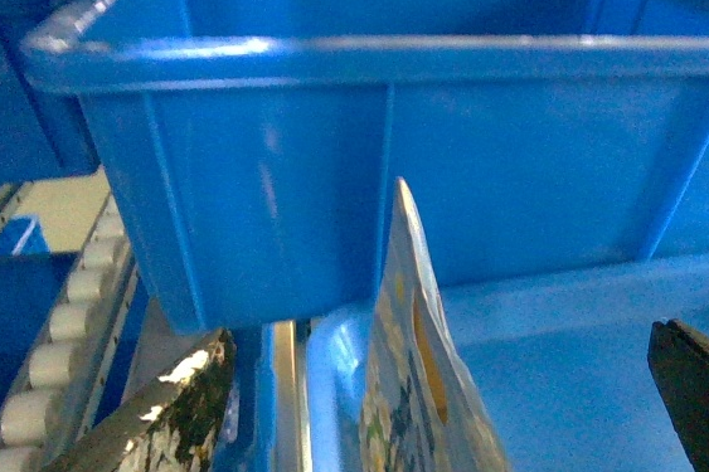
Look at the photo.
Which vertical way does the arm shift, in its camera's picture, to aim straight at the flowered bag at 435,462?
Down
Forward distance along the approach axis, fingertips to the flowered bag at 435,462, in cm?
1.4 cm
